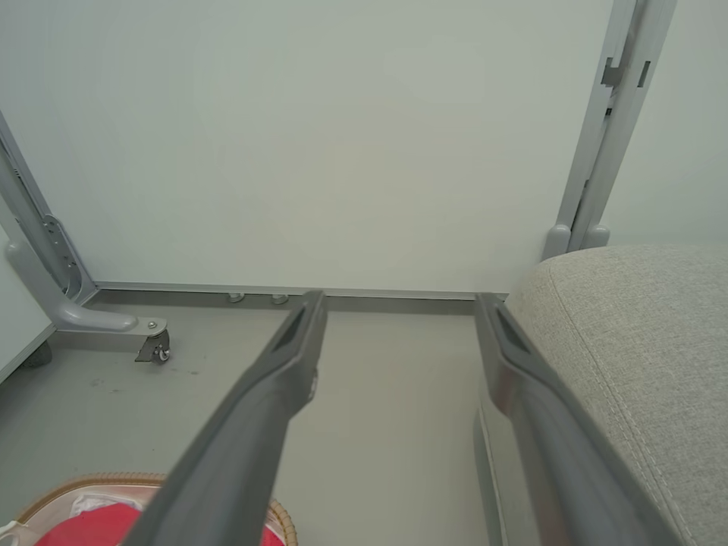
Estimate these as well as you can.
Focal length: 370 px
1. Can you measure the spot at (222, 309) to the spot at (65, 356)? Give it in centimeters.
My estimate is 30.7 cm.
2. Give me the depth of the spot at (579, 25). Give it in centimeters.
Close to 47.5 cm.
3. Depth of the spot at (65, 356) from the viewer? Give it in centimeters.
Depth: 76.0 cm.
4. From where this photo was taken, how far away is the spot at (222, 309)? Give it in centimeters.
85.3 cm or so.
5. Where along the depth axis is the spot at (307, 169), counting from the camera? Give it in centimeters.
Maybe 63.2 cm.
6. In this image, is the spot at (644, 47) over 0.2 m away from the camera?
Yes
